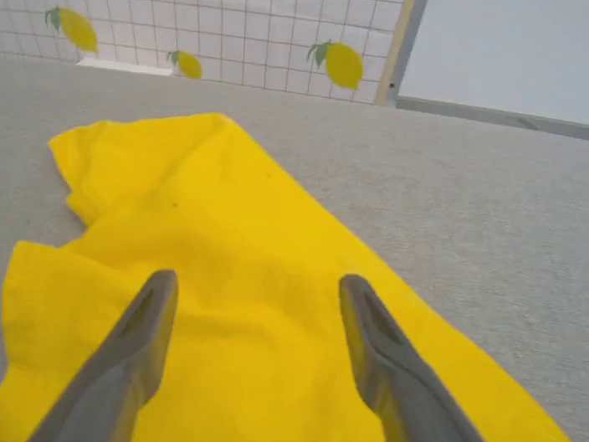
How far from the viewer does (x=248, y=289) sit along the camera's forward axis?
192mm

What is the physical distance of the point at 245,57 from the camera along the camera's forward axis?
907 mm

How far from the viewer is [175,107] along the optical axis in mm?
369

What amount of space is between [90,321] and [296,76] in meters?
0.847

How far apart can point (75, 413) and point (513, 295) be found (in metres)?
0.256

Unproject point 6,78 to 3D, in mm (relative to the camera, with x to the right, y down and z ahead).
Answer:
(-286, -144, 380)

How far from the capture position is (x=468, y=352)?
20.4 centimetres

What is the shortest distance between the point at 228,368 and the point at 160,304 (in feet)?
0.267

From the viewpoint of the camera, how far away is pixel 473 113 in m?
1.153

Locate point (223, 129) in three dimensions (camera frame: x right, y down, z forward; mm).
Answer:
(-48, -62, 279)

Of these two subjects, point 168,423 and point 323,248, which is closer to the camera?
point 168,423

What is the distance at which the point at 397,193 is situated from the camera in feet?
1.031

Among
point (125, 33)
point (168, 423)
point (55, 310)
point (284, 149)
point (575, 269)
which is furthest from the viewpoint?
point (125, 33)

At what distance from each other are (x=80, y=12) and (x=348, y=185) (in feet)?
2.832

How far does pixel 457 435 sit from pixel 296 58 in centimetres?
91.7

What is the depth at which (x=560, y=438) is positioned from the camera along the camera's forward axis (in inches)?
6.94

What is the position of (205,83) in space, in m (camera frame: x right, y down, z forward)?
(-0.092, -0.141, 0.423)

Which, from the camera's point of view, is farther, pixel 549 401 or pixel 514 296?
pixel 514 296

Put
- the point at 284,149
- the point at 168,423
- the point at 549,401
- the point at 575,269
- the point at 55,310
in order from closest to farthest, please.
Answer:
the point at 168,423 < the point at 55,310 < the point at 549,401 < the point at 575,269 < the point at 284,149

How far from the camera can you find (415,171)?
0.342m

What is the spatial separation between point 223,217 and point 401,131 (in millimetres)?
236

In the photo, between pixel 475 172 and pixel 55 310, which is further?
pixel 475 172

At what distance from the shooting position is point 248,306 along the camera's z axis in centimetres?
18.9
